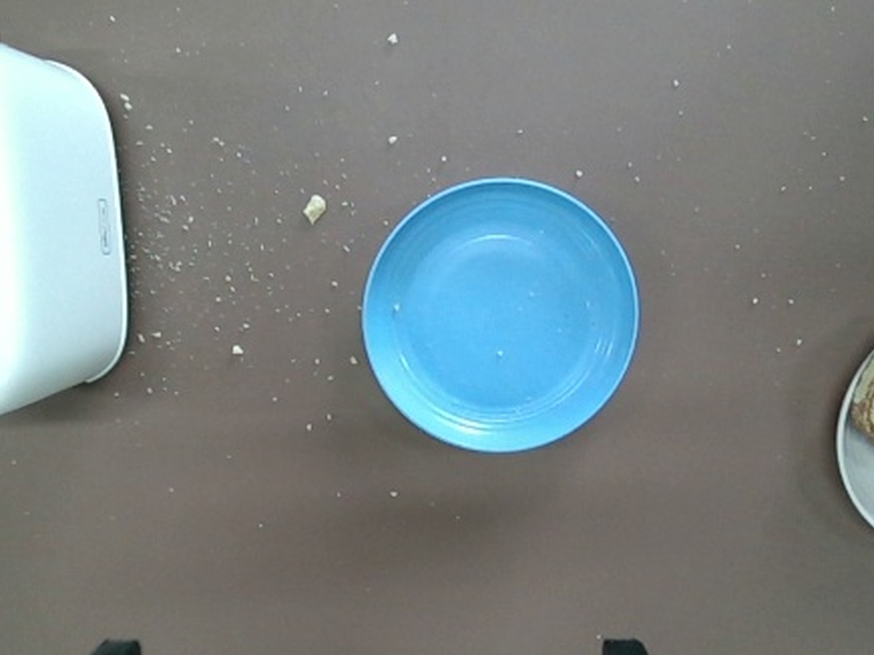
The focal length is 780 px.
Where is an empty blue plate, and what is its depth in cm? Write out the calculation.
Pixel: (499, 314)
Edges: (362, 316), (639, 316)
Apparent span = 639 − 362 = 277 px
Physical span ≈ 19.9 cm
Distance = focal length × physical span / apparent span = 780 × 19.9 / 277 = 56.0 cm
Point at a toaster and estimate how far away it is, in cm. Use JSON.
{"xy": [39, 211], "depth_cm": 45.0}
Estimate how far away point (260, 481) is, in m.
0.611
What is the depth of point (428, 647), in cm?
63.3
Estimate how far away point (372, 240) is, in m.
0.576
